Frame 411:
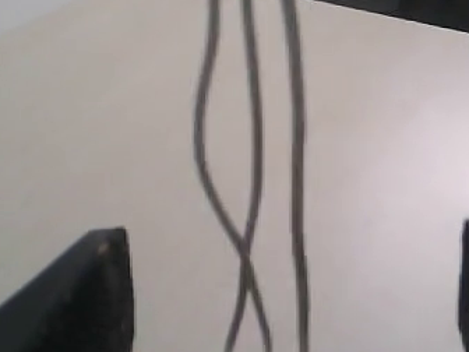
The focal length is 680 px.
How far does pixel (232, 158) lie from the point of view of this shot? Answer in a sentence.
The estimated depth of pixel (232, 158) from the camera is 54.9 centimetres.
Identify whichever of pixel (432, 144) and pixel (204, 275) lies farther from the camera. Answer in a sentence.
As for pixel (432, 144) and pixel (204, 275), the farther away is pixel (432, 144).
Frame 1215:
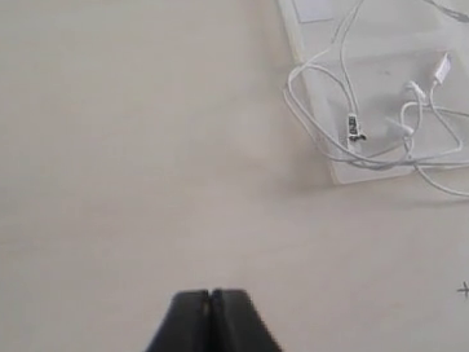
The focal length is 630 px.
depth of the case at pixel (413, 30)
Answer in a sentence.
In camera coordinates, the case at pixel (413, 30) has a depth of 45.4 centimetres.
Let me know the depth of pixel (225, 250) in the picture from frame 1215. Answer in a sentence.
Along the camera's viewing axis, pixel (225, 250) in the picture from frame 1215 is 35.9 centimetres out.
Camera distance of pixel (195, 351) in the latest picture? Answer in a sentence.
The estimated depth of pixel (195, 351) in the latest picture from the camera is 9.2 centimetres.
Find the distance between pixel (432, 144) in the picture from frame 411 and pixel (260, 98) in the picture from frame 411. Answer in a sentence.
The distance separating pixel (432, 144) in the picture from frame 411 and pixel (260, 98) in the picture from frame 411 is roughly 15.8 centimetres.
